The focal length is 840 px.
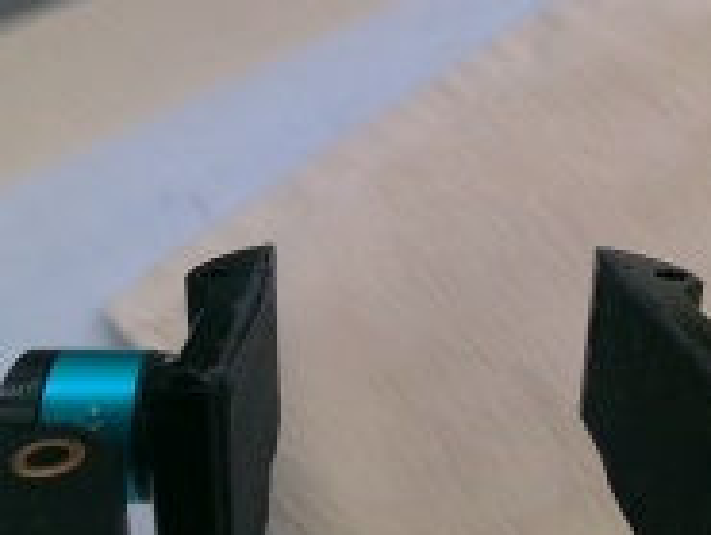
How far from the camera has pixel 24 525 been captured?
6.2 centimetres

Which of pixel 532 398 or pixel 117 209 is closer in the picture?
pixel 532 398

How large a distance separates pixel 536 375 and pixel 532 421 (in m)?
0.012

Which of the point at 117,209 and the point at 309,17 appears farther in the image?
the point at 309,17

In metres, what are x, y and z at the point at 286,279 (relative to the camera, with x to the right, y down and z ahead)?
(-0.018, 0.003, 0.215)

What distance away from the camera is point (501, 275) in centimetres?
21.6

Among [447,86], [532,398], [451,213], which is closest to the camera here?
[532,398]

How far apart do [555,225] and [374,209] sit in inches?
1.91

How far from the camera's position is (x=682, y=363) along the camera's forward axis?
81 millimetres

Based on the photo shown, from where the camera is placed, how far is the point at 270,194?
0.229 meters

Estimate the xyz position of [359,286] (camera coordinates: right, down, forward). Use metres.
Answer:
(0.001, 0.005, 0.214)

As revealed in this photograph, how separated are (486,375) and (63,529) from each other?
15.1cm

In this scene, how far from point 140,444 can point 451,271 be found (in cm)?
14.7

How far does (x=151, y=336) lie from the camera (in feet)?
0.679

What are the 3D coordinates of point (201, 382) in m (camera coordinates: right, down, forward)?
(-0.014, 0.010, 0.076)

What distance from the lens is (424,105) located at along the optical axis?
0.802 feet

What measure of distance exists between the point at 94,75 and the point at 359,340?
0.118 metres

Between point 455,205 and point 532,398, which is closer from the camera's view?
point 532,398

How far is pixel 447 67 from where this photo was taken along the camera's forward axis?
252 mm

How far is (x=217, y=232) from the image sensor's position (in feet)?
0.730

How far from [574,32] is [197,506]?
0.729ft

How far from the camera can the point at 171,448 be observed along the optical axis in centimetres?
7.5

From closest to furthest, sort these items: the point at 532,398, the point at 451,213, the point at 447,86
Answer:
the point at 532,398 → the point at 451,213 → the point at 447,86
